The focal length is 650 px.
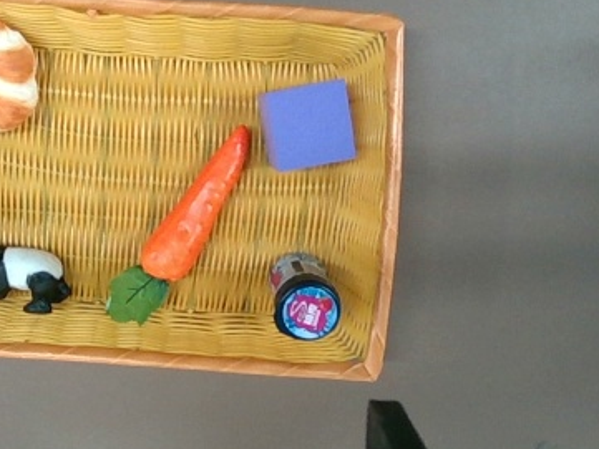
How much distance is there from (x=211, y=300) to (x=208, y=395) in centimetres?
9.3

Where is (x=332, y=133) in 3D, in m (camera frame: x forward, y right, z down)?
(0.484, 0.024, -0.068)

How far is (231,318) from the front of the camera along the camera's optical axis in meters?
0.556

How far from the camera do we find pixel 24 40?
46.6 cm

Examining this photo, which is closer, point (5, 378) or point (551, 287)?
point (5, 378)

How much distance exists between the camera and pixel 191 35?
0.485 metres

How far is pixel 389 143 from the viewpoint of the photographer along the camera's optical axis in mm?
496

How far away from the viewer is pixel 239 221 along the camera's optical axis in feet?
1.791

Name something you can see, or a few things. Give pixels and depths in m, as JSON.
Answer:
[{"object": "tray", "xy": [392, 204], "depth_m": 0.499}]

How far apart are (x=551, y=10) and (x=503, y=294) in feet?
0.812

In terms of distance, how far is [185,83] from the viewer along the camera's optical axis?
0.523 meters

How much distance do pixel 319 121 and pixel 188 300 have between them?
195 mm

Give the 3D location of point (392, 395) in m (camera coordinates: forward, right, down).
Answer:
(0.607, 0.082, 0.155)

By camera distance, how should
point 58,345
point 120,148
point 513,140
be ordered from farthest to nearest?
point 513,140 > point 120,148 > point 58,345

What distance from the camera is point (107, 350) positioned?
495 mm

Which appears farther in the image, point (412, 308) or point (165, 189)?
point (412, 308)

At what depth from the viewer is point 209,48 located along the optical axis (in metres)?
0.504

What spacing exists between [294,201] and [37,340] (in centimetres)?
23.9
